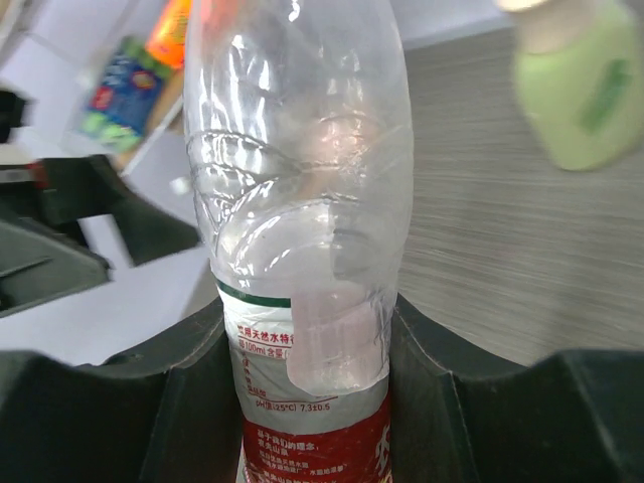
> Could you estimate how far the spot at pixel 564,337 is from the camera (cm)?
Approximately 31.1 centimeters.
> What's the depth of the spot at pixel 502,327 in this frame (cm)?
Approximately 34.6 centimeters.
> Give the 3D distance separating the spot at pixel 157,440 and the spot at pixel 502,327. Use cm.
Approximately 34.2 centimeters.
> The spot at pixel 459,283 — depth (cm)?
Approximately 39.2 centimeters.
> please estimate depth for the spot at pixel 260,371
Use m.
Approximately 0.092 meters.
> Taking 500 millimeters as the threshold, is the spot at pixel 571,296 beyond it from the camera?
No.
